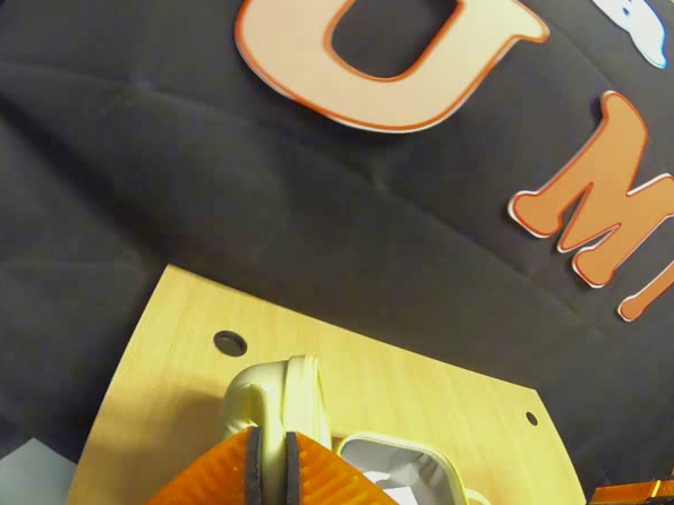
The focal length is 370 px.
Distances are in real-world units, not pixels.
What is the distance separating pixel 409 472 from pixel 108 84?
656mm

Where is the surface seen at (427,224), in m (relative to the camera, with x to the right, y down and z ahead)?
(0.140, -0.050, 0.544)

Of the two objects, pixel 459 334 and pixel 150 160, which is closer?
pixel 150 160

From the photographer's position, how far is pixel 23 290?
471mm

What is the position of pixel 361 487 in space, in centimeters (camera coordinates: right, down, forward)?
(1.1, 8.0, 8.8)

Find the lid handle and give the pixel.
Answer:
[264,395]

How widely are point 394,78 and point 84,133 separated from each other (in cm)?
42.4

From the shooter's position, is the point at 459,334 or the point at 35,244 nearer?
the point at 35,244

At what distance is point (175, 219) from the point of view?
0.526 meters

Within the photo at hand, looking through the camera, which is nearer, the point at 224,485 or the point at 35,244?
the point at 224,485

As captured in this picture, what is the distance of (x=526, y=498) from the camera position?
1.721 ft

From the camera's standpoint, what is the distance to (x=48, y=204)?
438 mm

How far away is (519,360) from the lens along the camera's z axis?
0.806 m

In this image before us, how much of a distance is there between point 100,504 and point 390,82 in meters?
0.631

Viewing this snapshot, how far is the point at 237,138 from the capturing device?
1.472 feet

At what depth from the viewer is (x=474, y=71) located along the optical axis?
38.8cm

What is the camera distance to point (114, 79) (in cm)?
36.2

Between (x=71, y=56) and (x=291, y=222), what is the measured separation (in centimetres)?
43.4
